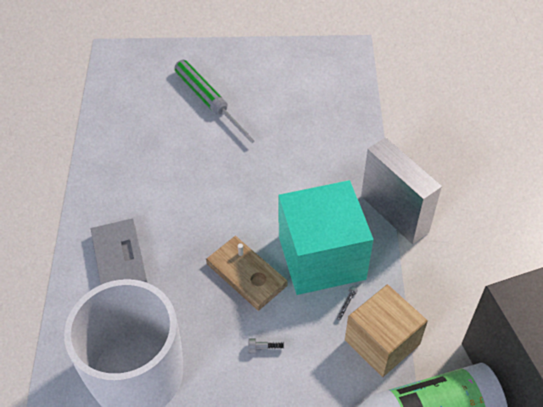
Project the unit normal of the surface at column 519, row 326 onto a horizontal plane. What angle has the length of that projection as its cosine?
90 degrees

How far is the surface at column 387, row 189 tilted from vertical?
0 degrees

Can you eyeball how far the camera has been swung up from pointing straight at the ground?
36 degrees

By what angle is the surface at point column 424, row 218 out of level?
90 degrees

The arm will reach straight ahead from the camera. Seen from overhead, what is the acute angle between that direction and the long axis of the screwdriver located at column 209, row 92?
35 degrees

